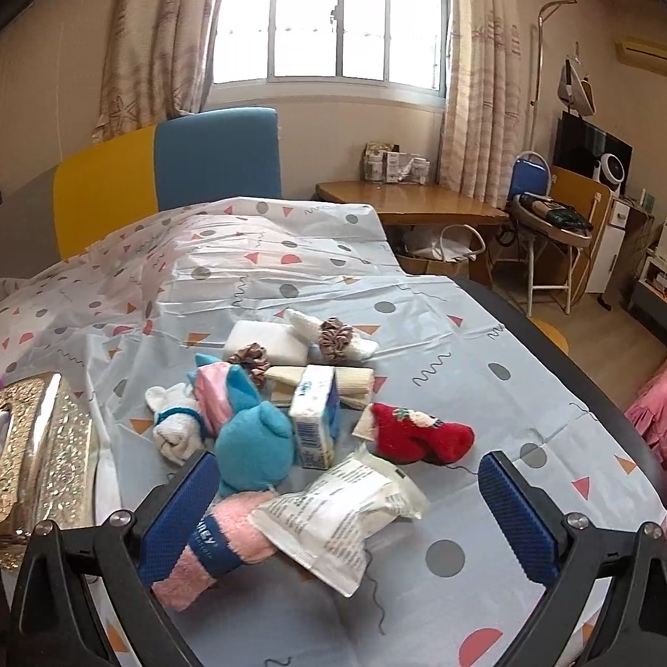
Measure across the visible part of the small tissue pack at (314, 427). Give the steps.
Real span ≈ 8.8 cm
Edge pixels: (311, 364), (316, 469)
Apparent span = √((316 − 311)² + (469 − 364)²) = 105 px
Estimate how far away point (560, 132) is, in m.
1.230
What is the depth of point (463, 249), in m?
0.963
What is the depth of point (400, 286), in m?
0.487
